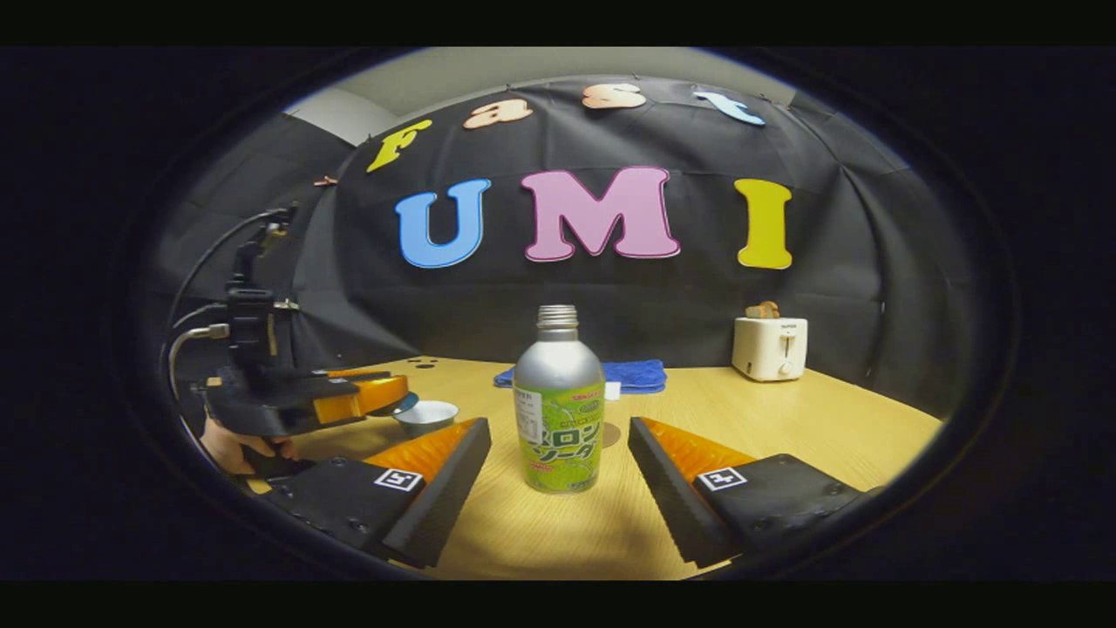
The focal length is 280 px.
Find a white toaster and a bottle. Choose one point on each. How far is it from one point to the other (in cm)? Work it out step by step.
White toaster: at (769, 338), depth ≈ 42.2 cm
Bottle: at (560, 373), depth ≈ 17.0 cm
Difference in the image plane ≈ 40.3 cm
Depth difference = 42.2 − 17.0 = 25.2 cm
Total distance = √(difference in the image plane² + depth difference²) = √(40.3² + 25.2²) = 47.5 cm
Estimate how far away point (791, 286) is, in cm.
51.3
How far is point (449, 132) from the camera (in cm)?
61.4
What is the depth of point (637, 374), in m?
0.56
